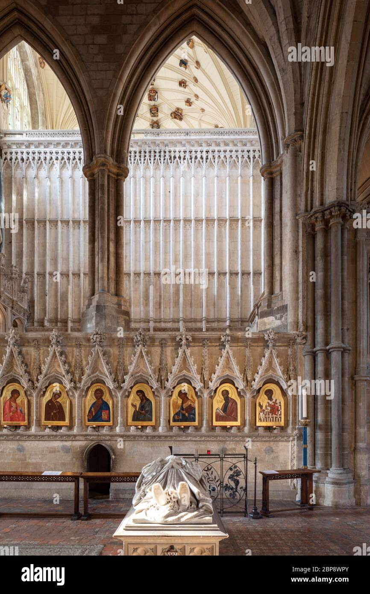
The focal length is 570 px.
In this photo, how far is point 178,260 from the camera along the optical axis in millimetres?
21078

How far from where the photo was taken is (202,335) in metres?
11.5

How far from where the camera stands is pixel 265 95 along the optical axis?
43.3 feet

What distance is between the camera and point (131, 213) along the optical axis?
21031 millimetres

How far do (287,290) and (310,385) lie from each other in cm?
201

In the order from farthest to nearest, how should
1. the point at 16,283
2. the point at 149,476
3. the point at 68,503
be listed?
1. the point at 16,283
2. the point at 68,503
3. the point at 149,476

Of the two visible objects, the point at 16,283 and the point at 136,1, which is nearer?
the point at 136,1

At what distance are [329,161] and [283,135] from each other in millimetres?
1603

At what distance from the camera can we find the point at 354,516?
9438 millimetres

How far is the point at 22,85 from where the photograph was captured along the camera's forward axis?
23.4 meters

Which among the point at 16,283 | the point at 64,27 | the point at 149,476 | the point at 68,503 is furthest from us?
the point at 16,283

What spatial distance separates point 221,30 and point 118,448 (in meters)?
9.69

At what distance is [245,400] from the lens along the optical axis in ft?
37.3

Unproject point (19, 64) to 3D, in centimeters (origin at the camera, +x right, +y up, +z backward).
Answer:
(-665, 932, -2298)

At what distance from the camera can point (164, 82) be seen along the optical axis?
26.5 meters

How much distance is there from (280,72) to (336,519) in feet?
29.2

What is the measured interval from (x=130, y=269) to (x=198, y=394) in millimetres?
10454

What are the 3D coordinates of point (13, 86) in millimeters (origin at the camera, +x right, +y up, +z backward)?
(-6637, 8142, -22156)

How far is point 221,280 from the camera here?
69.1 ft

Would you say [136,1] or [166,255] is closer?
[136,1]

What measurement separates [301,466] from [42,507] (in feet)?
16.0

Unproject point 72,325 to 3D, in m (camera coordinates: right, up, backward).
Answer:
(-4.06, -1.04, -20.64)
